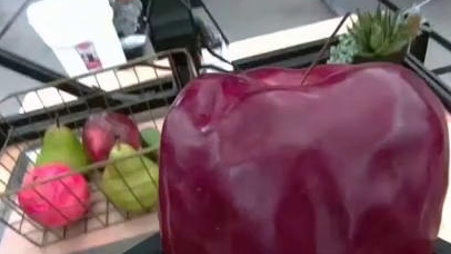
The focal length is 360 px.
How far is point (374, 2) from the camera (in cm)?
275.5
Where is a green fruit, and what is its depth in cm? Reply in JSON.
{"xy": [130, 175], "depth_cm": 43.5}
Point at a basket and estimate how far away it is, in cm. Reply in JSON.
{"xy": [132, 88], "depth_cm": 66.2}
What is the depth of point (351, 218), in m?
0.061
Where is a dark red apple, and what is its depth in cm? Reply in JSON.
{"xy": [303, 176], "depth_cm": 5.9}
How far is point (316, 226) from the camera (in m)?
0.061
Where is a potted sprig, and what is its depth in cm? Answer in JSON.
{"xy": [379, 36], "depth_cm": 53.5}
